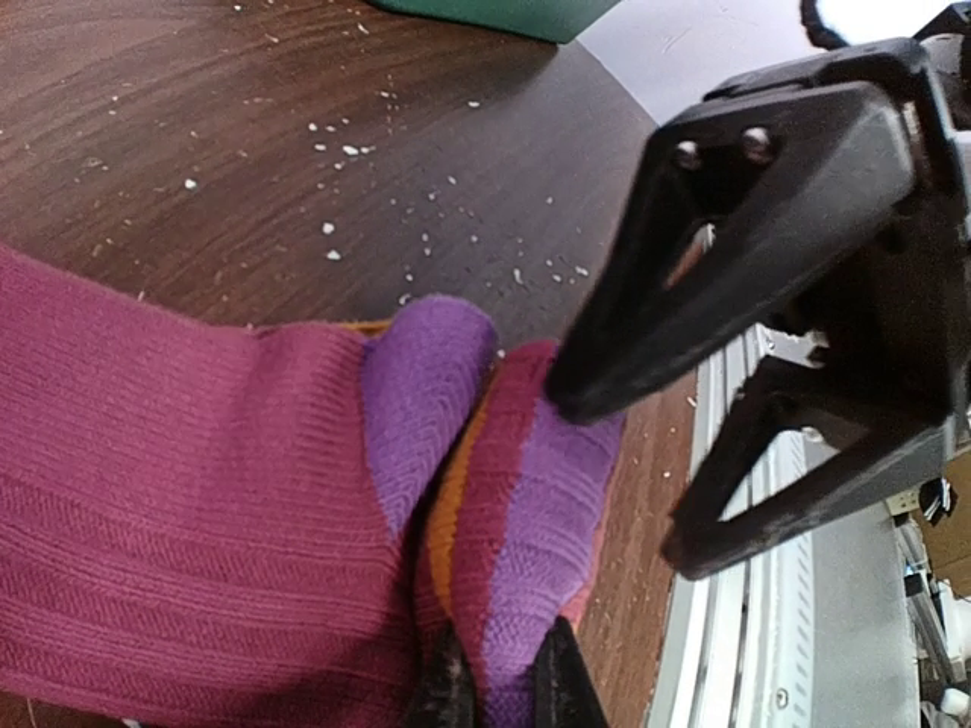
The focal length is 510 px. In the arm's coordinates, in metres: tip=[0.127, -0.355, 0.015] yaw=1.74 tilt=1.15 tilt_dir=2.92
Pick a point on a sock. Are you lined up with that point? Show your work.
Sock: pixel (507, 560)
Where the gripper would land if lowered straight down: (503, 639)
Offset right in the image ~ -0.014 m
Offset up in the image ~ 0.013 m
Image right, in the arm's axes = (cos(yaw), sin(yaw)) = (cos(1.74), sin(1.74)) = (-0.168, 0.986)
Image up, in the arm's axes = (-sin(yaw), cos(yaw)) = (-0.986, -0.168)
Move = offset right * image right + offset up * image up = -0.014 * (-0.168, 0.986) + 0.013 * (-0.986, -0.168) = (-0.010, -0.016) m
Target = tip + move = (0.127, -0.355) + (-0.010, -0.016) = (0.117, -0.371) m
Length of the move = sqrt((-0.010)**2 + (-0.016)**2) = 0.019 m
Lined up (within 0.02 m)? 0.019 < 0.02, so yes
